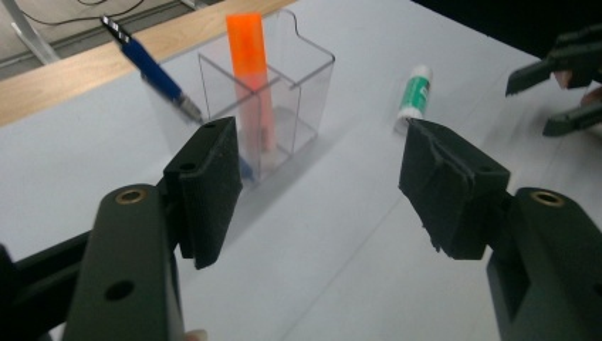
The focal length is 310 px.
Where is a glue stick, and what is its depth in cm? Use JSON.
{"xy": [415, 100], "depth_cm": 31.3}
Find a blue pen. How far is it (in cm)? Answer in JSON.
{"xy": [155, 76], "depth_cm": 17.9}
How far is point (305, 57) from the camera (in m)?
0.255
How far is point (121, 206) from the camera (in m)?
0.072
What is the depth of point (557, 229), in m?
0.064
